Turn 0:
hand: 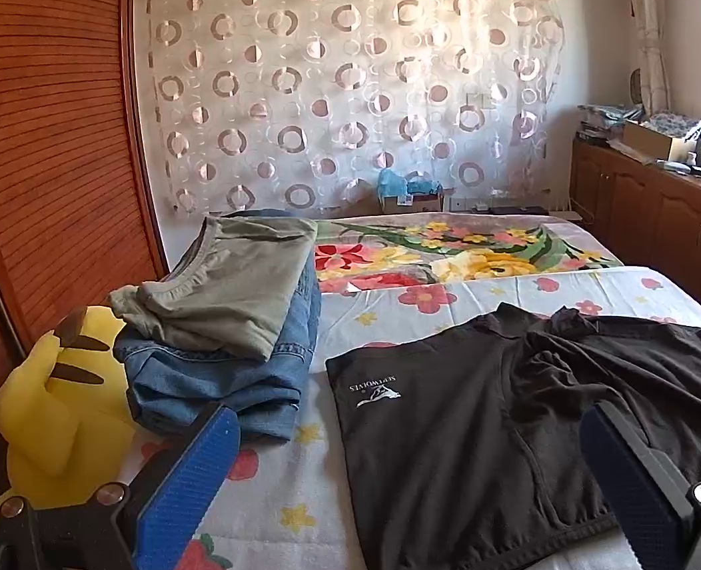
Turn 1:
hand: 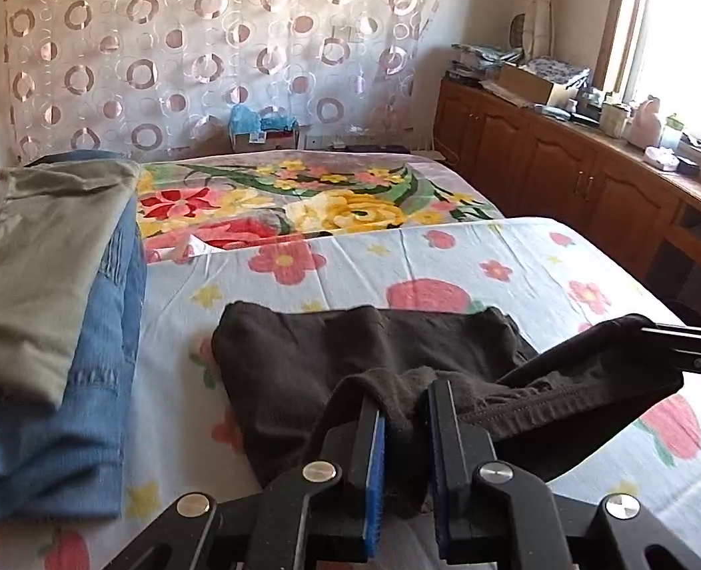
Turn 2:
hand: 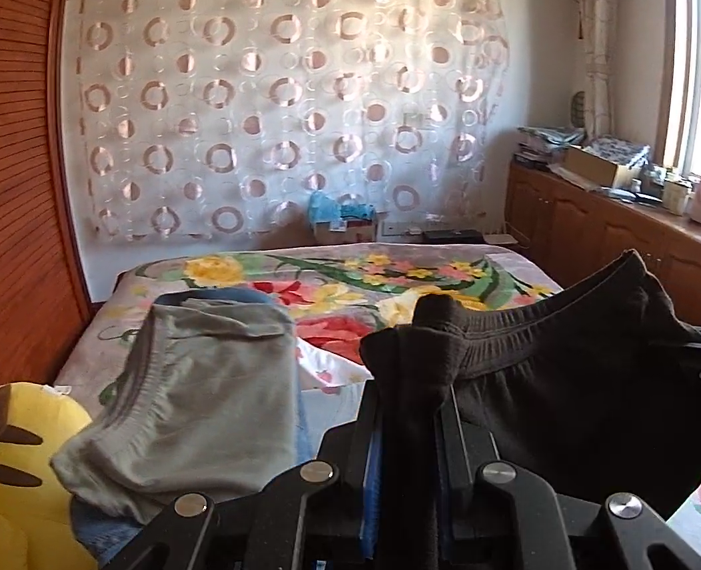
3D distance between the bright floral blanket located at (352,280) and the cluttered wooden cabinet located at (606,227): 43.3 inches
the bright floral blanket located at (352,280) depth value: 48.0 inches
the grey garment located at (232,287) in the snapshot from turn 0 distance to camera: 13.5 inches
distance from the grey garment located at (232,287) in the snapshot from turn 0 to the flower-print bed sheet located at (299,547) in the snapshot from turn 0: 8.3 inches
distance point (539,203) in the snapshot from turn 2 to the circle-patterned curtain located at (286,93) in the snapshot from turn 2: 52.5 inches
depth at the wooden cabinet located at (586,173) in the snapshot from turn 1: 50.8 inches
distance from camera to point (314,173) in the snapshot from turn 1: 48.3 inches
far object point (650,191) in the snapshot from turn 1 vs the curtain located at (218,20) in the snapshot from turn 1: the curtain located at (218,20) in the snapshot from turn 1
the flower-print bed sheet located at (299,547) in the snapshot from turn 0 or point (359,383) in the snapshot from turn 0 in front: the flower-print bed sheet located at (299,547) in the snapshot from turn 0
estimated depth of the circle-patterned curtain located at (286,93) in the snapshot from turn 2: 68.5 inches
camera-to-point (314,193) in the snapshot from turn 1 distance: 43.7 inches
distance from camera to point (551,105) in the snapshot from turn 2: 76.4 inches
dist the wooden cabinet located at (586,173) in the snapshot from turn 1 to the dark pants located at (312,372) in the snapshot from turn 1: 56.9 inches
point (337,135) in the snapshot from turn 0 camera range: 77.4 inches
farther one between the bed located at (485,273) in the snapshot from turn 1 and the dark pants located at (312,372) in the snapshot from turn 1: the bed
